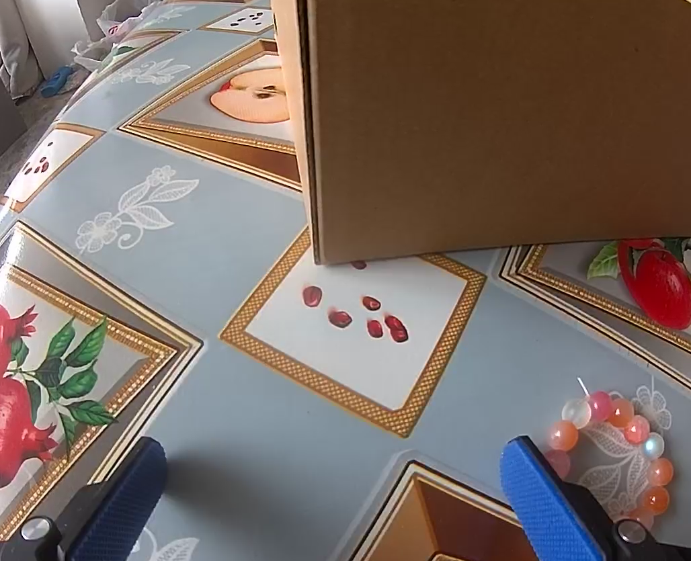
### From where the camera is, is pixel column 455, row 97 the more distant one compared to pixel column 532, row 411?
no

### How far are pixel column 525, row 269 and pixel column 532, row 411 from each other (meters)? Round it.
0.06 m

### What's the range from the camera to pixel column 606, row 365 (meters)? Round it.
0.12 m

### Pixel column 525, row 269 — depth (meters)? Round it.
0.15 m

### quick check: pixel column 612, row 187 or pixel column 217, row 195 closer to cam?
pixel column 612, row 187

